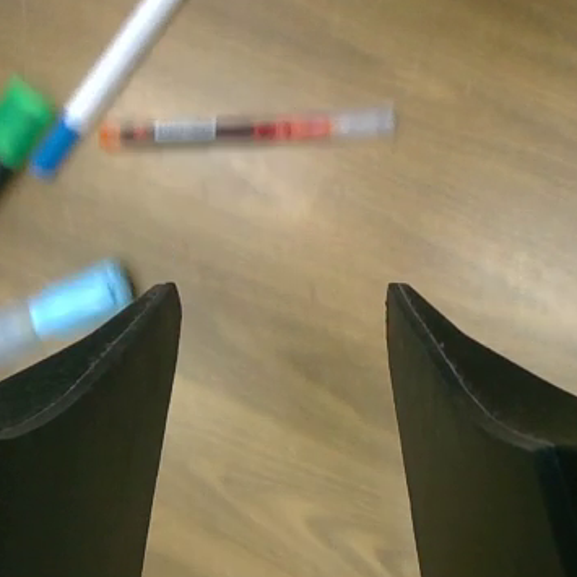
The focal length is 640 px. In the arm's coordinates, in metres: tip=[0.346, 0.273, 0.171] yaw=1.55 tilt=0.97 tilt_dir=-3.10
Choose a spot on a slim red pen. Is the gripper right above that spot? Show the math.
Slim red pen: pixel (246, 129)
Where the gripper would land: (322, 289)
Gap right in the picture ≈ -0.035 m
Gap up in the picture ≈ 0.076 m
Picture right, in the arm's axes = (cos(yaw), sin(yaw)) = (cos(1.55), sin(1.55)) = (0.021, 1.000)
Picture up, in the arm's axes = (-sin(yaw), cos(yaw)) = (-1.000, 0.021)
Move = gap right × picture right + gap up × picture up = -0.035 × (0.021, 1.000) + 0.076 × (-1.000, 0.021) = (-0.077, -0.033) m
Target = tip + move = (0.346, 0.273) + (-0.077, -0.033) = (0.269, 0.240) m
Distance to move = √((-0.077)² + (-0.033)²) = 0.084 m
Lined up (within 0.02 m)? 0.084 ≥ 0.02, so no
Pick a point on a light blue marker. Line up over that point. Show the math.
Light blue marker: pixel (18, 327)
Where the gripper would land: (322, 289)
Gap right in the picture ≈ -0.144 m
Gap up in the picture ≈ -0.017 m
Picture right, in the arm's axes = (cos(yaw), sin(yaw)) = (cos(1.55), sin(1.55)) = (0.021, 1.000)
Picture up, in the arm's axes = (-sin(yaw), cos(yaw)) = (-1.000, 0.021)
Move = gap right × picture right + gap up × picture up = -0.144 × (0.021, 1.000) + (-0.017) × (-1.000, 0.021) = (0.014, -0.144) m
Target = tip + move = (0.346, 0.273) + (0.014, -0.144) = (0.360, 0.129) m
Distance to move = √(0.014² + (-0.144)²) = 0.145 m
Lined up before the move (within 0.02 m)? 0.145 ≥ 0.02, so no
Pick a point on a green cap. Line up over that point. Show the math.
Green cap: pixel (17, 121)
Where the gripper would land: (322, 289)
Gap right in the picture ≈ -0.145 m
Gap up in the picture ≈ 0.081 m
Picture right, in the arm's axes = (cos(yaw), sin(yaw)) = (cos(1.55), sin(1.55)) = (0.021, 1.000)
Picture up, in the arm's axes = (-sin(yaw), cos(yaw)) = (-1.000, 0.021)
Move = gap right × picture right + gap up × picture up = -0.145 × (0.021, 1.000) + 0.081 × (-1.000, 0.021) = (-0.084, -0.143) m
Target = tip + move = (0.346, 0.273) + (-0.084, -0.143) = (0.262, 0.130) m
Distance to move = √((-0.084)² + (-0.143)²) = 0.166 m
Lined up before the move (within 0.02 m)? 0.166 ≥ 0.02, so no
